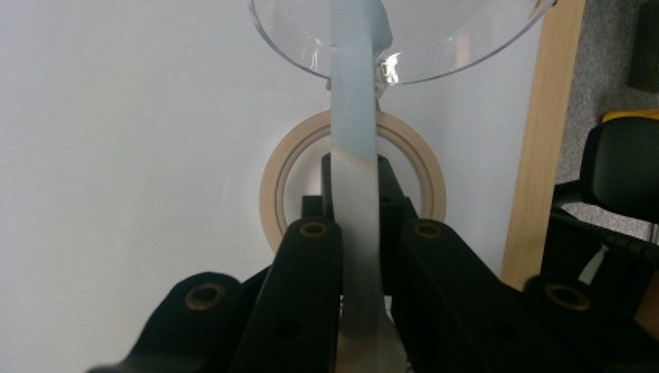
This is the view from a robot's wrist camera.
Q: Please tell me whether the tape roll @ (x=272, y=187) or the pouch @ (x=353, y=156) is farther from the camera.
[A] the tape roll [B] the pouch
A: [A] the tape roll
Q: Give the range difference of pixel (x=583, y=56) relative to pixel (x=34, y=316).
[A] 79.5 cm [B] 36.8 cm [C] 171.9 cm
A: [A] 79.5 cm
Q: Estimate how far from the lens pixel (x=443, y=111) is.
[A] 11.3 cm [B] 5.2 cm [C] 53.5 cm [D] 24.6 cm
A: [D] 24.6 cm
Q: Determine whether pixel (x=209, y=132) is positioned at a distance of less than 30 cm from the camera.
[A] No [B] Yes
A: [B] Yes
Q: Could you estimate how far pixel (x=426, y=122) is from the camera?
[A] 98.6 cm [B] 49.1 cm [C] 24.4 cm
A: [C] 24.4 cm
